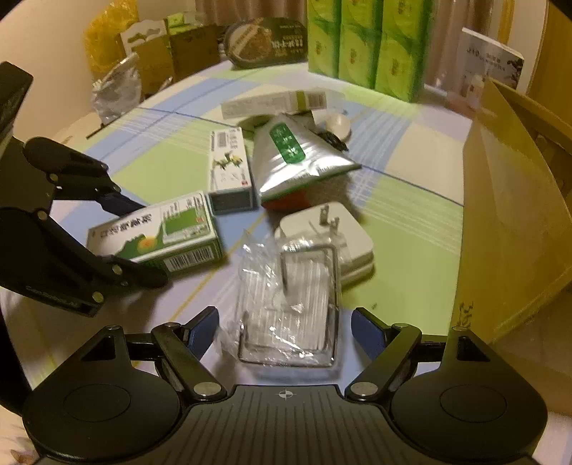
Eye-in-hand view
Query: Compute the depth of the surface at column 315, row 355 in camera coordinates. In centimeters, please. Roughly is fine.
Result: 14 centimeters
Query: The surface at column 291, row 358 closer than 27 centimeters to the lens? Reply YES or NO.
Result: YES
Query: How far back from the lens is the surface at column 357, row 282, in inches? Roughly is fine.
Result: 8 inches
